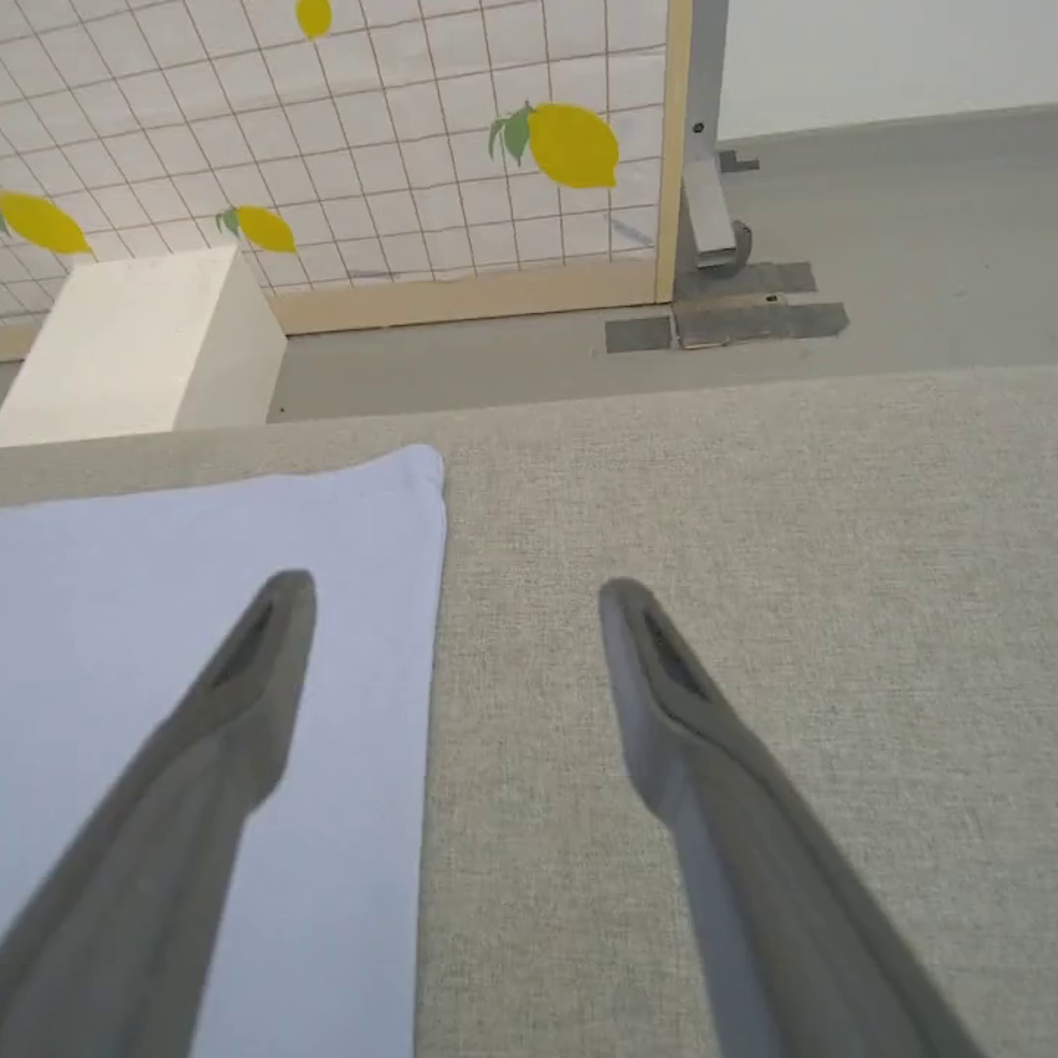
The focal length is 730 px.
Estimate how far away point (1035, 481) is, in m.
0.264
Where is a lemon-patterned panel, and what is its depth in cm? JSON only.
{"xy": [150, 118], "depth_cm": 70.1}
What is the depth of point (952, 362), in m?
0.696
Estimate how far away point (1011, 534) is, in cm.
25.3
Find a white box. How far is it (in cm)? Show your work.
Pixel: (137, 347)
Opposite edges: (27, 354), (282, 331)
Span in pixels = √((282 - 27)² + (354 - 331)²) = 256 px
Actual span ≈ 28.9 cm
Depth = focal length × actual span / span in pixels = 730 × 28.9 / 256 = 82.4 cm
